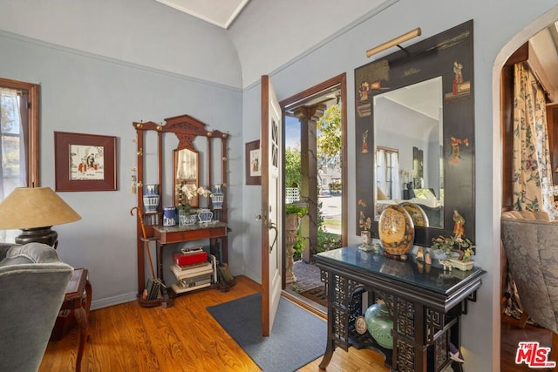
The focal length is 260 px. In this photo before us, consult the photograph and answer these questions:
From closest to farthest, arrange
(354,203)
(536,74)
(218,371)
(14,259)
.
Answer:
(14,259) → (218,371) → (354,203) → (536,74)

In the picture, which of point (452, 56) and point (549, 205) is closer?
point (452, 56)

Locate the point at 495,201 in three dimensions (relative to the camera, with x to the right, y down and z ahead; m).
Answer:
(1.25, 0.09, 1.47)

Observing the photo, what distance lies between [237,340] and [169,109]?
2.60 meters

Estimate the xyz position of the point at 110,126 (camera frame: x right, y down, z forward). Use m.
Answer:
(-1.80, -0.63, 2.74)

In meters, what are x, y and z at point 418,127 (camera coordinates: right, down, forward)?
(0.98, -0.41, 1.81)

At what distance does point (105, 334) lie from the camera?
7.19ft

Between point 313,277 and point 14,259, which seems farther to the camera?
point 313,277

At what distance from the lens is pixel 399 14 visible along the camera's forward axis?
6.11 ft

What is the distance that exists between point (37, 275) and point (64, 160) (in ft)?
6.53

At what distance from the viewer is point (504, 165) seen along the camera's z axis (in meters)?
2.34

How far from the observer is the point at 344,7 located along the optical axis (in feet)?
7.09

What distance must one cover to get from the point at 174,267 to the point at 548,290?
322cm

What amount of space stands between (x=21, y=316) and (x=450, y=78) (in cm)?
247

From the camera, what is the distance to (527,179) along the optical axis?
2295 millimetres

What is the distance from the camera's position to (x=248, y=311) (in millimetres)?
2582

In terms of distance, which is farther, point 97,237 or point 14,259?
point 97,237

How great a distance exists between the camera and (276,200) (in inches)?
104

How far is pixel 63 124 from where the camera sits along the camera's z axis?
2506mm

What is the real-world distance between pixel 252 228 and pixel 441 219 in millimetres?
2354

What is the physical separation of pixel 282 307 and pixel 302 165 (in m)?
2.12

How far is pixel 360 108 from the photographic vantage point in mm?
2123

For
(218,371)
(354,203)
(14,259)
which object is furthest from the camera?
(354,203)
